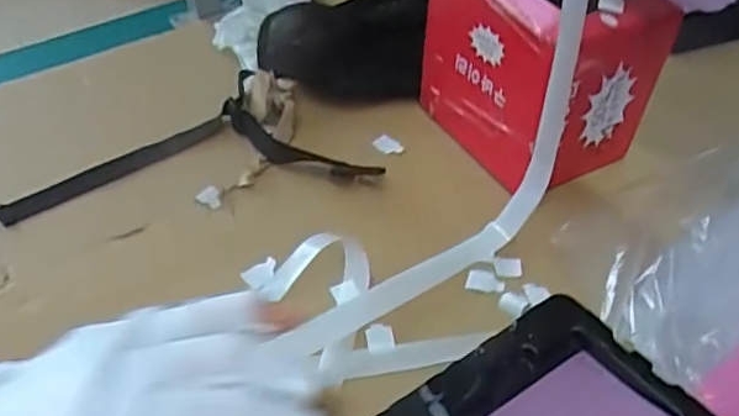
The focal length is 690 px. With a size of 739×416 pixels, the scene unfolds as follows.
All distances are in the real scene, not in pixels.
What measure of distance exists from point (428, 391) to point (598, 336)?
10.3cm

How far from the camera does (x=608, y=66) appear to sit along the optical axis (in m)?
0.48

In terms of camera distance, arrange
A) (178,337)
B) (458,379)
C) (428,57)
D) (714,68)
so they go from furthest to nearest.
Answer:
(714,68) → (428,57) → (458,379) → (178,337)

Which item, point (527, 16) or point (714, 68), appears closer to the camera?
point (527, 16)

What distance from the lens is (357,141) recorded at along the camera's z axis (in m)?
0.63

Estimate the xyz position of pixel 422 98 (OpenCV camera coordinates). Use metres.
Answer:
(0.046, -0.095, 0.604)

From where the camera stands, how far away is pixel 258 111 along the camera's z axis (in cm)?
61.6

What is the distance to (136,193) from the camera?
550 millimetres

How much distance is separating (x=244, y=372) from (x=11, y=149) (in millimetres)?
448

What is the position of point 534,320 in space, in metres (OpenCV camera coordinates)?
(0.095, 0.064, 0.391)

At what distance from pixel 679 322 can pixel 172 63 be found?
502mm

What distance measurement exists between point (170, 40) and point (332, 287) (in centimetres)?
36.0

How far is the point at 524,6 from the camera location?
46.5cm

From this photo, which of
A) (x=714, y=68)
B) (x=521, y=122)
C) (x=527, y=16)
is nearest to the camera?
(x=527, y=16)

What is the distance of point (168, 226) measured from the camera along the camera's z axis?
1.744 feet

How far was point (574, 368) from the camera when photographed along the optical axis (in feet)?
1.22

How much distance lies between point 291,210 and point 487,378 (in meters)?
0.23

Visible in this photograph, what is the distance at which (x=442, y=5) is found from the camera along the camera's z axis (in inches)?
21.44

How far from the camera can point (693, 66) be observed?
0.65 metres

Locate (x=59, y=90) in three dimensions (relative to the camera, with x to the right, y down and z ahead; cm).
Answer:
(-27.8, -10.5, 64.1)

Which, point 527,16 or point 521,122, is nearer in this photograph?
point 527,16

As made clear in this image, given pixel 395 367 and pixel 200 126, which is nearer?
pixel 395 367

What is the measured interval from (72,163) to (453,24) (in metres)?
0.33
